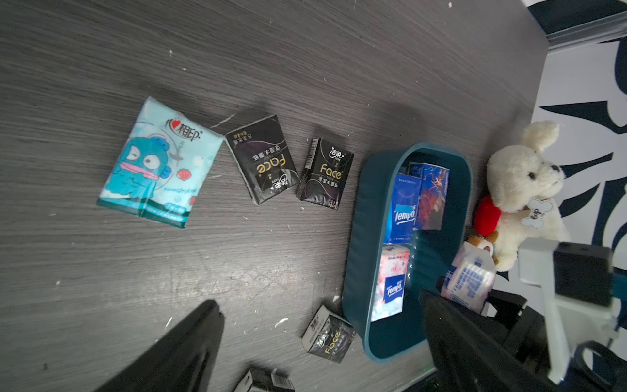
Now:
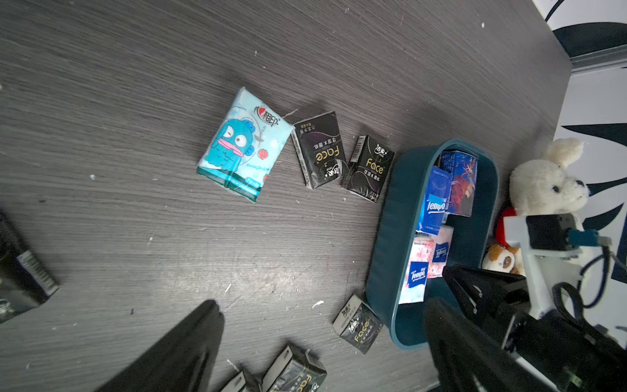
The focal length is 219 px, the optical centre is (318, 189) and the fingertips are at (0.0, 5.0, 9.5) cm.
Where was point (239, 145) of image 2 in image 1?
[150, 167]
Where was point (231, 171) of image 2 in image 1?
[145, 198]
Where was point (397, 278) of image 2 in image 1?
[368, 295]
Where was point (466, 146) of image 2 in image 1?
[434, 148]
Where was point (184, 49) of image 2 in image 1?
[70, 53]
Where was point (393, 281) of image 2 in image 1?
[364, 297]
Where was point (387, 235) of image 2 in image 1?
[354, 246]
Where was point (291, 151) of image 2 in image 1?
[231, 163]
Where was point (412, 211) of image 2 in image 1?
[378, 223]
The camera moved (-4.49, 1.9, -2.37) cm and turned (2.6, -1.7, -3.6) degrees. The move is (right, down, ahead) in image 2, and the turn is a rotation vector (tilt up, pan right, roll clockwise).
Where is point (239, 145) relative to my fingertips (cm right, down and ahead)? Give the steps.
Same point in image 1: (150, 167)
Lens distortion: small
With the camera's turn undone = (150, 167) rotated by (-2.6, 1.7, 3.6) degrees = (162, 167)
Shift in x = 162 - 239 = -77 px
Pixels from centre = 162 - 318 = -156 px
Depth = (focal length * move right - pixels from centre * move ahead) / shift = (219 * (-4.49) - (-156) * (-2.37)) / (-77) = (-983.31 - 369.72) / (-77) = -1353.03 / (-77) = 17.6 cm
Right of the camera: about -6.3 cm
Down from the camera: about -3.3 cm
Offset = (right, down, depth) - fingertips = (-6.3, -3.3, 17.6) - (0.0, 5.0, 9.5) = (-6.3, -8.3, 8.1) cm
Is that point where the fingertips would close? no
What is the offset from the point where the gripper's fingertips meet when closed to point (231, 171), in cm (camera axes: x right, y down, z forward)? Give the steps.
Same point in image 1: (145, 198)
Lens distortion: small
With the camera's turn undone = (145, 198) rotated by (-2.6, 1.7, 3.6) degrees = (154, 197)
Shift in x = 154 - 231 = -77 px
Pixels from centre = 154 - 318 = -164 px
Depth = (focal length * move right - pixels from centre * move ahead) / shift = (219 * (-4.49) - (-164) * (-2.37)) / (-77) = (-983.31 - 388.68) / (-77) = -1371.99 / (-77) = 17.8 cm
Right of the camera: about -7.0 cm
Down from the camera: about -1.3 cm
Offset = (right, down, depth) - fingertips = (-7.0, -1.3, 17.8) - (0.0, 5.0, 9.5) = (-7.0, -6.3, 8.3) cm
Is that point where the fingertips would close? no
